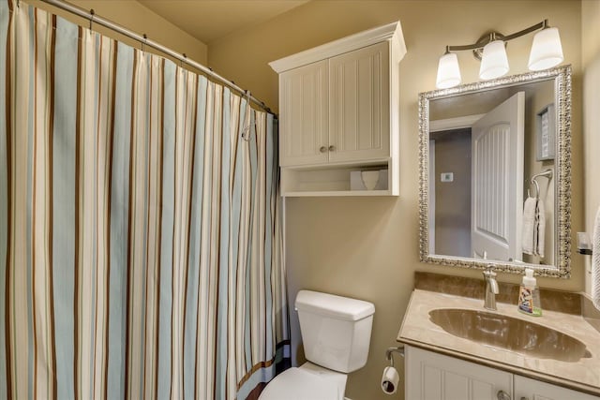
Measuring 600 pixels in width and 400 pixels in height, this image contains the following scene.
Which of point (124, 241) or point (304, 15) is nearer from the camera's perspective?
point (124, 241)

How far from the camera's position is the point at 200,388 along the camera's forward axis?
3.82ft

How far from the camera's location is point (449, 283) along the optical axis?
4.26 feet

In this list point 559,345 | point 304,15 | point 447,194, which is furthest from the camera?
point 304,15

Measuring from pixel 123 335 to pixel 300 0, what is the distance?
2035mm

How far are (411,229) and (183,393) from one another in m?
1.30

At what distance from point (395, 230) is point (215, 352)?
1096 millimetres

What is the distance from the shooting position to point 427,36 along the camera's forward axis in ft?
4.49

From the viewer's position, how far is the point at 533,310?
3.49 feet

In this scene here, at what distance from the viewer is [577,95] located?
1.08 metres

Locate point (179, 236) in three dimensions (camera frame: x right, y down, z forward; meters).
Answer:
(-0.49, 0.15, 1.09)

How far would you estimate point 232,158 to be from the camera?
4.47ft

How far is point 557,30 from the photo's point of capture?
1.05m

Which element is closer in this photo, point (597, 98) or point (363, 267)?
point (597, 98)

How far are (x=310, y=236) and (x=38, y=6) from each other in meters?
1.88

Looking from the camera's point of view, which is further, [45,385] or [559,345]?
[559,345]

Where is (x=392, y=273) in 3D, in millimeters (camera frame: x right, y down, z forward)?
(512, 406, 1468)

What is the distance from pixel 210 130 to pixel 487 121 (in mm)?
1305

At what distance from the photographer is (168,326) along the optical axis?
103 centimetres

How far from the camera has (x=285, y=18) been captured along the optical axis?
182 cm

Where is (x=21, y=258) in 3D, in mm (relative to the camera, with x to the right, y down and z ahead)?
(-763, 159, 724)

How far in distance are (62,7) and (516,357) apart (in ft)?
5.76

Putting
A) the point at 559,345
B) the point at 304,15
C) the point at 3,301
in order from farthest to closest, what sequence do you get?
the point at 304,15
the point at 559,345
the point at 3,301
